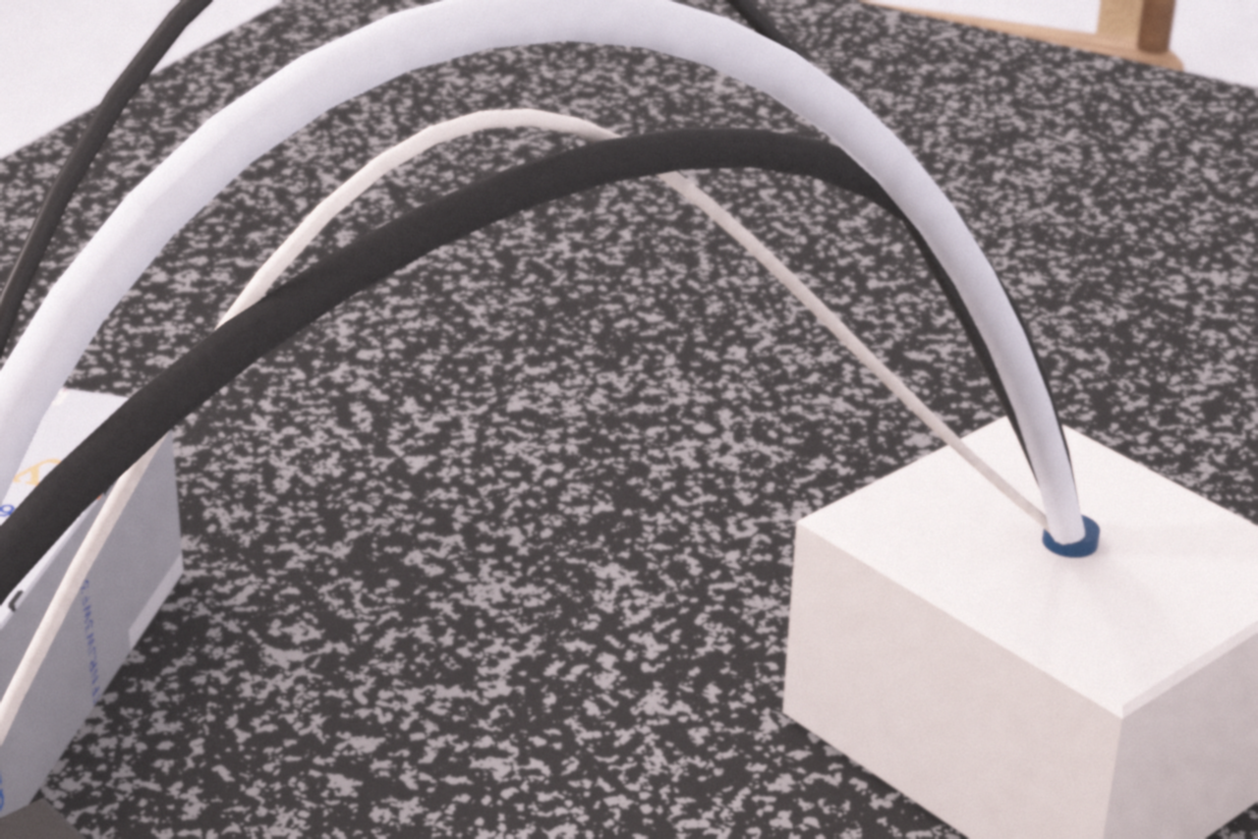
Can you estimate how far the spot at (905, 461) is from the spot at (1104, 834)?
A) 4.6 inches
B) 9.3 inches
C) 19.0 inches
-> B
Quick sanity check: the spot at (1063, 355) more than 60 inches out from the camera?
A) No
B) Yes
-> A
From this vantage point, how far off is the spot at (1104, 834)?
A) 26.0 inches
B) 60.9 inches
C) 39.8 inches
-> A
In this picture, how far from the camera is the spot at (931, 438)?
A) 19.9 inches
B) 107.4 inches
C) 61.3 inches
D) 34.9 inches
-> D
